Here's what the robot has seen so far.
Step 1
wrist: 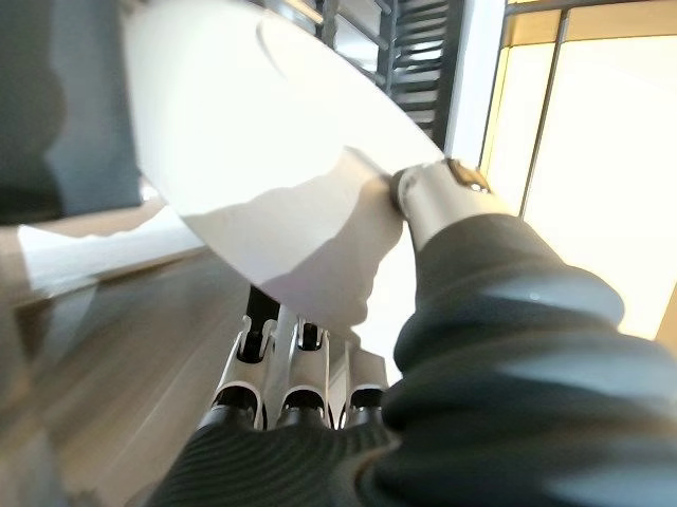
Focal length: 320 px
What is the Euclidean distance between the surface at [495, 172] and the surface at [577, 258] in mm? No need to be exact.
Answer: About 154 mm
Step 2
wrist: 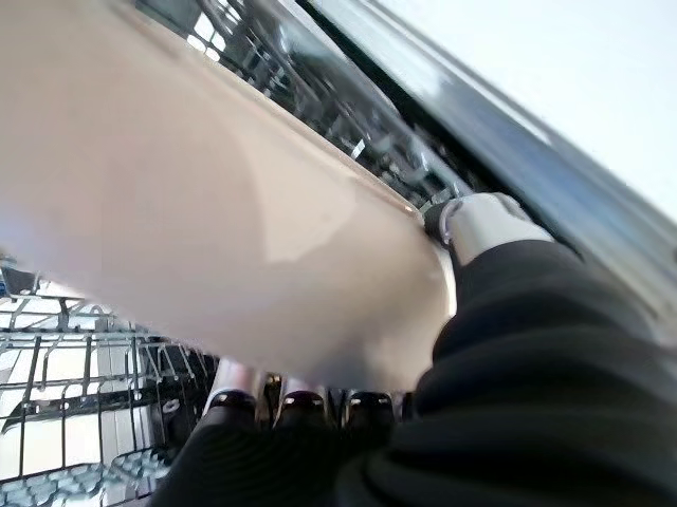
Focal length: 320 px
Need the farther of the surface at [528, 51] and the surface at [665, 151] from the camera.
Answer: The surface at [528, 51]
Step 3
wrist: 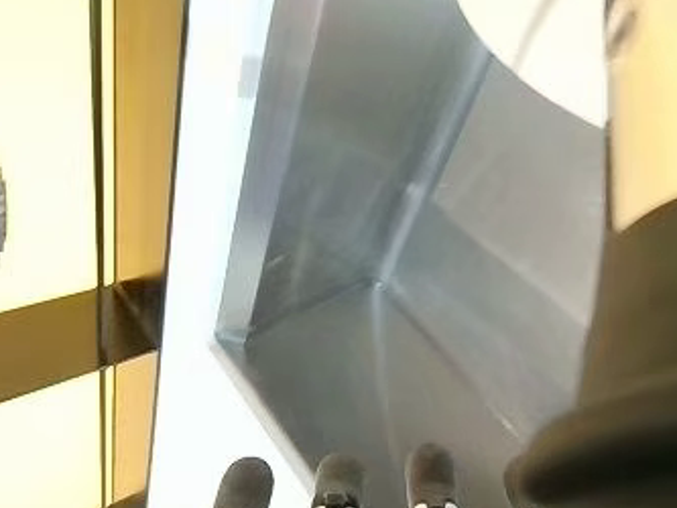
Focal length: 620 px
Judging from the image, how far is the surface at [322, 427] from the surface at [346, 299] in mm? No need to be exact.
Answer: About 177 mm
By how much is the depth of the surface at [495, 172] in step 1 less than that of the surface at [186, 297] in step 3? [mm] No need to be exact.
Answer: 241 mm
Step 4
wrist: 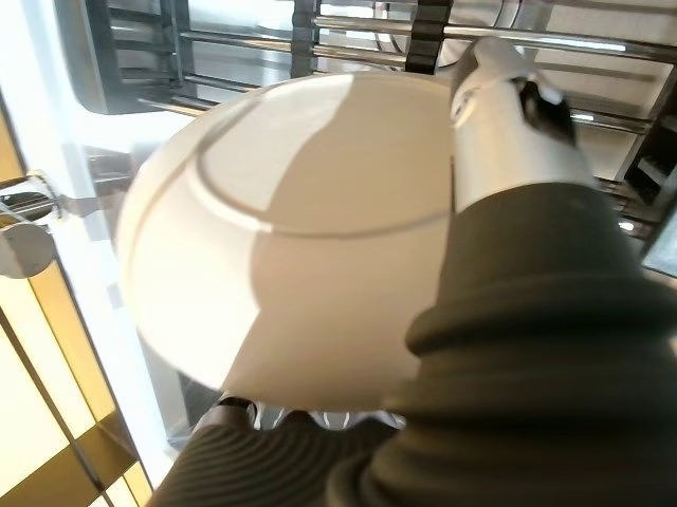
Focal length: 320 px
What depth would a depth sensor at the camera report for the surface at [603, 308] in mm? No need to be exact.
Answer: About 45 mm
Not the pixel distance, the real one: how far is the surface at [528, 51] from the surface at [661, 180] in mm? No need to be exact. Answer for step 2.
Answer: About 93 mm
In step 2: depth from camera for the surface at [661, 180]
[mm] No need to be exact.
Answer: About 142 mm
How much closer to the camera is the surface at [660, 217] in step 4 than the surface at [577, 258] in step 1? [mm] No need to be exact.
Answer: 293 mm
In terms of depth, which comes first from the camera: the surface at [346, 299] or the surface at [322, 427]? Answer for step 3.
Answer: The surface at [322, 427]
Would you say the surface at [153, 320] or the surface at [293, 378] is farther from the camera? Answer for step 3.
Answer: The surface at [153, 320]
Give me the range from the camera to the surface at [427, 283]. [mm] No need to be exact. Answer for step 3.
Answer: About 719 mm
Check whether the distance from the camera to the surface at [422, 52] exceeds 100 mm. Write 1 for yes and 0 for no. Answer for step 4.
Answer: 1
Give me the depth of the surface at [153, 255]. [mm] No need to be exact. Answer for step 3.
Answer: About 696 mm
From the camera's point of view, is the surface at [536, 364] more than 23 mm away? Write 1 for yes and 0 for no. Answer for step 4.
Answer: 1
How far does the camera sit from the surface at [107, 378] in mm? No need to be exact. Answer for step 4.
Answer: About 473 mm
